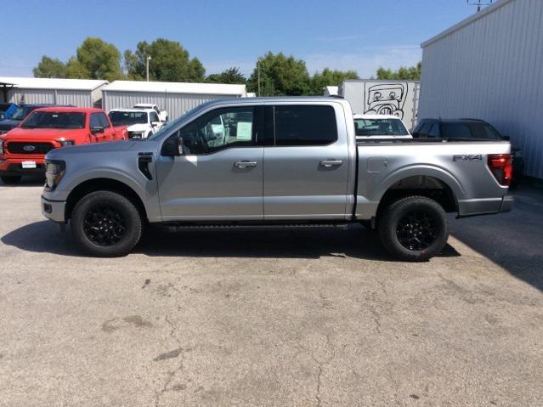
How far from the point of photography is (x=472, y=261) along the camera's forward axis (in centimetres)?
605

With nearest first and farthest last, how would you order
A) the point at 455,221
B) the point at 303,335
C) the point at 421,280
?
the point at 303,335 < the point at 421,280 < the point at 455,221

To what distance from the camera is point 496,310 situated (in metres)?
4.52

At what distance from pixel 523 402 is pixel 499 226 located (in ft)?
18.2

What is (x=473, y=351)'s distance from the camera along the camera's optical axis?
3719mm

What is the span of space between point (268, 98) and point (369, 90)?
2272cm

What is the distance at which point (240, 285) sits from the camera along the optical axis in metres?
5.05

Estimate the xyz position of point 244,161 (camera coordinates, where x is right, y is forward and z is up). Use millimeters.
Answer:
(-321, 5602, 492)

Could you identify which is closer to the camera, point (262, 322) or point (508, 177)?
point (262, 322)

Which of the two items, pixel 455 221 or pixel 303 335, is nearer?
pixel 303 335

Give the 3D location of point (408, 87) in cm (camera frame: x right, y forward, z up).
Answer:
(786, 2724, 664)

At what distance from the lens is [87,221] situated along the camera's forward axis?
581 centimetres

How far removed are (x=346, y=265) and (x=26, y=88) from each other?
132 ft

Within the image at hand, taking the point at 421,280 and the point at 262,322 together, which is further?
the point at 421,280

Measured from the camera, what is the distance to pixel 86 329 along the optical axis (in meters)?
4.01

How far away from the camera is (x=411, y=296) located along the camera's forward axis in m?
4.81

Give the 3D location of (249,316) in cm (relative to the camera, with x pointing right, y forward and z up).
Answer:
(-20, 430, -102)

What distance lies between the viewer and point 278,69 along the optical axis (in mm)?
77373

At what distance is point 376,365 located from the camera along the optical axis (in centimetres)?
348

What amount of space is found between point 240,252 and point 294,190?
1179 mm

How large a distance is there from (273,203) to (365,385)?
9.37 feet

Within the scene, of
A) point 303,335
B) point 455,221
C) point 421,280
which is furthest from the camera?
point 455,221

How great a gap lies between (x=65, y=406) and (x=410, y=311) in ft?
9.88
